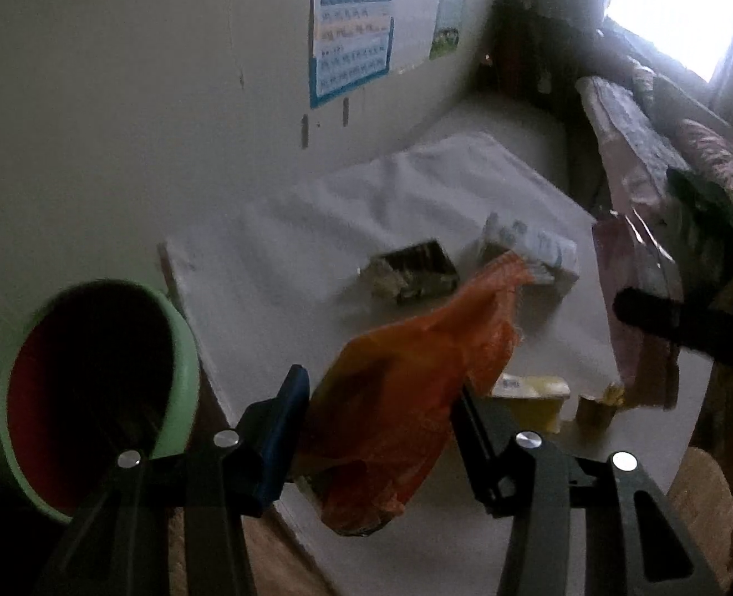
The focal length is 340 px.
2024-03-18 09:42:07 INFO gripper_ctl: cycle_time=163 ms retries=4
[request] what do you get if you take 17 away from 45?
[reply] it's 28
[request] Determine whether the white-covered table @ (278, 248) or point (129, 204) is closer to the camera.
[reply] For the white-covered table @ (278, 248) versus point (129, 204), closer to the camera is the white-covered table @ (278, 248).
[request] So how far away from us is the green bin @ (100, 388) in this picture?
[reply] The range from the camera to the green bin @ (100, 388) is 29.1 centimeters.
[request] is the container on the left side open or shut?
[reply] it's open
[request] How far is point (156, 105) from me, looking through this camera?
[reply] In this image, the depth of point (156, 105) is roughly 35.1 centimeters.
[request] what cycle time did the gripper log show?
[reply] 163 ms
[request] Depth comparison between point (292, 228) and the orange plastic bag @ (406, 388): which is farther?
[reply] Between point (292, 228) and the orange plastic bag @ (406, 388), the greater distance from the camera belongs to point (292, 228).
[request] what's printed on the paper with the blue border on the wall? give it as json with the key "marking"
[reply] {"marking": "rows of small print"}
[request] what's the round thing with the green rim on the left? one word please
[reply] bin
